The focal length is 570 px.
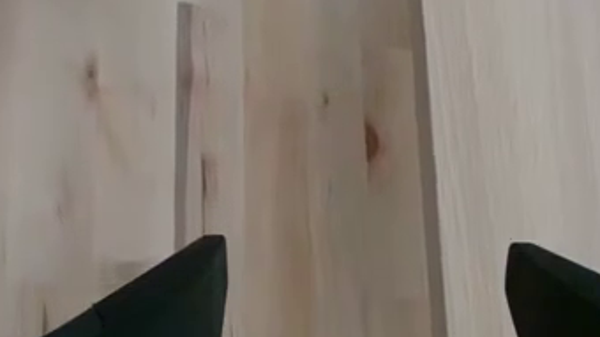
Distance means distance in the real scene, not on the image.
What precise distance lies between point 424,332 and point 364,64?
19.5 centimetres

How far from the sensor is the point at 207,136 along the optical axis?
0.366m

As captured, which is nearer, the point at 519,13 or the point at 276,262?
the point at 519,13

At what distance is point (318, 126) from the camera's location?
0.394m

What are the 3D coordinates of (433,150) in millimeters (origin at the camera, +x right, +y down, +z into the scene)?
(58, -8, 249)

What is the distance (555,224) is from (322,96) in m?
0.187

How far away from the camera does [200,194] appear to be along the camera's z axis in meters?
0.358

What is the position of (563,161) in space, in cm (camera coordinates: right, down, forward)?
(12.8, -0.3, 27.3)

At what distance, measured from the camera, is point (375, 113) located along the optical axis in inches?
16.21

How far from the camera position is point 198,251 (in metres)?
0.099

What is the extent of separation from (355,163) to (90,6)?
7.81 inches

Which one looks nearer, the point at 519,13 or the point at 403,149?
the point at 519,13

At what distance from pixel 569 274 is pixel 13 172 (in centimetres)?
31.2

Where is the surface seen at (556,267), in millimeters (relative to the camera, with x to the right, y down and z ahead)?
(42, 16, 91)

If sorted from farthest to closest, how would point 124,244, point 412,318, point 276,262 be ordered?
point 412,318, point 276,262, point 124,244

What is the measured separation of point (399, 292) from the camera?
1.294 feet

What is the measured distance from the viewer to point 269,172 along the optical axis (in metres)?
0.376

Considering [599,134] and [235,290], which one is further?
[235,290]

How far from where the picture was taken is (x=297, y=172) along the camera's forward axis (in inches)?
15.09

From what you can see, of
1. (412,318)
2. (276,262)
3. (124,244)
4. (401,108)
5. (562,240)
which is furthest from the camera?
(401,108)

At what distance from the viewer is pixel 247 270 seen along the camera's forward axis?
361 millimetres

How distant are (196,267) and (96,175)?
10.62 inches

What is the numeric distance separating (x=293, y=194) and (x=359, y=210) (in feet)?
0.159
